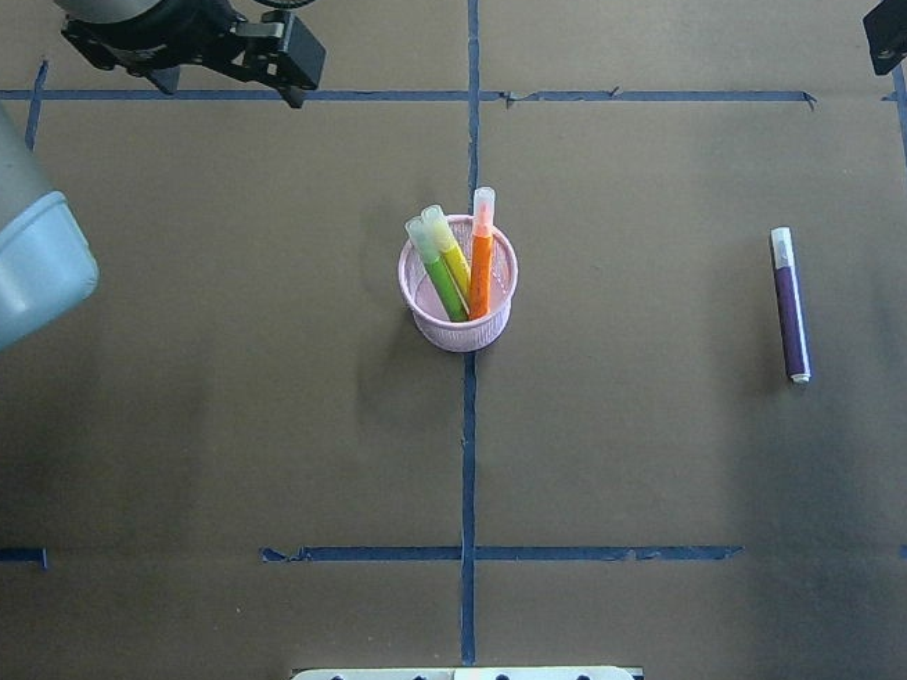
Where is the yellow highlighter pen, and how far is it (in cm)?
(445, 236), 74.7 cm
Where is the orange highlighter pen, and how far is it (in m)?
(481, 227), 0.738 m
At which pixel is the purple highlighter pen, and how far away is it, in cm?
(784, 252), 83.7 cm
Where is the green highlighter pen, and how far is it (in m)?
(418, 233), 0.737 m
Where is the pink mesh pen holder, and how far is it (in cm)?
(503, 255), 75.7 cm
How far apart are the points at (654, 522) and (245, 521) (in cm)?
32.2
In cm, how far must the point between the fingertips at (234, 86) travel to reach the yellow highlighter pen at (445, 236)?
19.3
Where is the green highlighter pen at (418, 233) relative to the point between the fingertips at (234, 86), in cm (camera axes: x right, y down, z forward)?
12.2, 10.3, 6.8
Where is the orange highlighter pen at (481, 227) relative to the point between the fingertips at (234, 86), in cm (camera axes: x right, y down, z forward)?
16.9, 9.9, 6.9
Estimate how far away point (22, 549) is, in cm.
75.7
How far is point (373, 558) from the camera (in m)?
0.756
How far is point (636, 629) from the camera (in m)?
0.738
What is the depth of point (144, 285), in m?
0.827
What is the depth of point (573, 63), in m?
0.911
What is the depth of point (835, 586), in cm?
75.0
